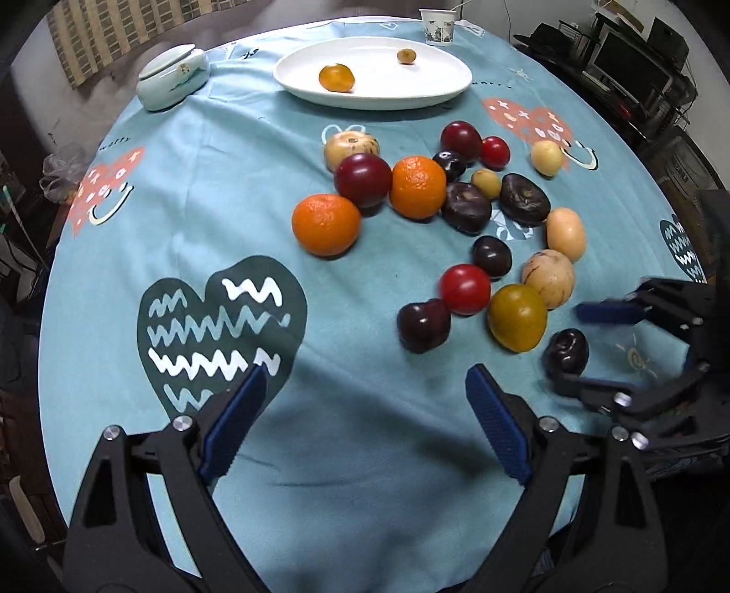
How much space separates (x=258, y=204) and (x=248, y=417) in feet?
0.557

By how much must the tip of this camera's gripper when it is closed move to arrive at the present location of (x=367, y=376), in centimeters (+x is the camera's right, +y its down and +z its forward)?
(0.2, 1.5, 2.5)

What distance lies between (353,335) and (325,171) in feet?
0.450

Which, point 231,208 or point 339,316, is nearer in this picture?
point 339,316

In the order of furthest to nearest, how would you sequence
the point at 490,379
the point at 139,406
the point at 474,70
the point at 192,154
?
the point at 474,70 > the point at 192,154 > the point at 139,406 > the point at 490,379

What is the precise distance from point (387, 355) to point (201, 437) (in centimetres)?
11.5

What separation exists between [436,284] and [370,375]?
0.073 m

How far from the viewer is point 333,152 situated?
20.0cm

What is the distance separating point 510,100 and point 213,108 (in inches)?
15.84

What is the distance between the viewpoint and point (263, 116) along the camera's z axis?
257mm

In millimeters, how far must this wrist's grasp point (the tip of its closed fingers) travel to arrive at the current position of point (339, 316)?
47

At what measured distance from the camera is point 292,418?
0.145m

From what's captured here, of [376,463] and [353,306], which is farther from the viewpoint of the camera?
[353,306]

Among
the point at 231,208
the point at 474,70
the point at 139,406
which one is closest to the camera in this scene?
the point at 139,406

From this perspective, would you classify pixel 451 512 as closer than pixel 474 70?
Yes

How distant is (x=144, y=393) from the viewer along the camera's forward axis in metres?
0.143

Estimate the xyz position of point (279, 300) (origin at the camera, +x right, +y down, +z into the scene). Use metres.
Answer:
(-0.054, 0.007, 0.174)

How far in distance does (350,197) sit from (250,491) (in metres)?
0.199

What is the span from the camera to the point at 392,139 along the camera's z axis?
0.775 ft

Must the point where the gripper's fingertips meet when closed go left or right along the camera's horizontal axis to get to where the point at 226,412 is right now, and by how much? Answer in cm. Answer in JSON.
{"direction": "left", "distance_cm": 4.4}

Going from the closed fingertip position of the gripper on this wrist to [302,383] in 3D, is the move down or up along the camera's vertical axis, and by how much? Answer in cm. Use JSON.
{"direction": "down", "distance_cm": 1.9}

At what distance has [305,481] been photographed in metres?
0.129

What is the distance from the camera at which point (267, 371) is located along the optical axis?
155mm

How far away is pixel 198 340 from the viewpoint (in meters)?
0.161

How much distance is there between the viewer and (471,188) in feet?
0.640

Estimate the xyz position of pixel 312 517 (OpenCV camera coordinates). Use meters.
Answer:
(-0.030, 0.131, 0.118)

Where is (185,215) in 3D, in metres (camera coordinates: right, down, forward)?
(-0.155, -0.063, 0.201)
